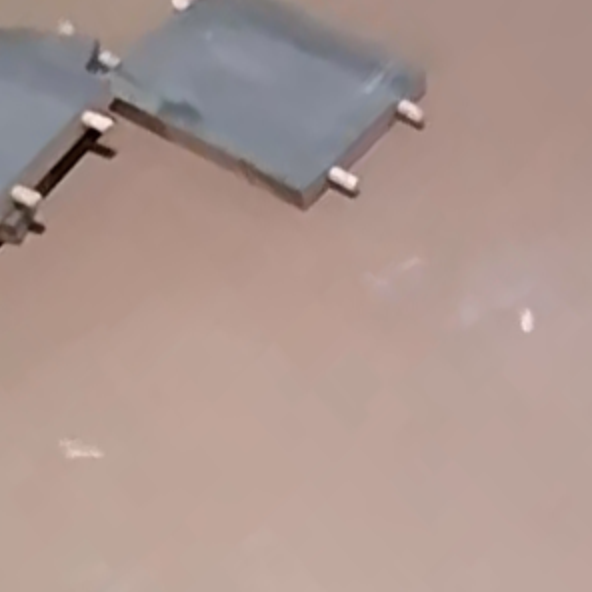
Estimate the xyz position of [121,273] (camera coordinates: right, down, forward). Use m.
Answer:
(-0.093, -0.011, 0.634)

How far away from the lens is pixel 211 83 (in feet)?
2.312

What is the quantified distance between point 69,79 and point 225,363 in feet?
0.696

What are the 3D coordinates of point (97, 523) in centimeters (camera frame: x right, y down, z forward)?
(-9.0, 10.2, 52.5)

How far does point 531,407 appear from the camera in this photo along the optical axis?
557 millimetres

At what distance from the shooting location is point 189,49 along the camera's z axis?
72.6cm

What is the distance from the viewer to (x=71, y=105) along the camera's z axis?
680 millimetres

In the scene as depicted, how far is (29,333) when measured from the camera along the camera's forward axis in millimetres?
611

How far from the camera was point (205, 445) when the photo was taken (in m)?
0.552

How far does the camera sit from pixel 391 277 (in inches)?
24.04

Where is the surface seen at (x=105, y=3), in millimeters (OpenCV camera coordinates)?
(-131, -198, 846)

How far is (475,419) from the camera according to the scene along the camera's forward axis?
0.550 meters

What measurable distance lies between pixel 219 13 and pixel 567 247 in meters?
0.268

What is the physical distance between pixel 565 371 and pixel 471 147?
0.161 metres

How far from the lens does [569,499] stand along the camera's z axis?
52.5cm
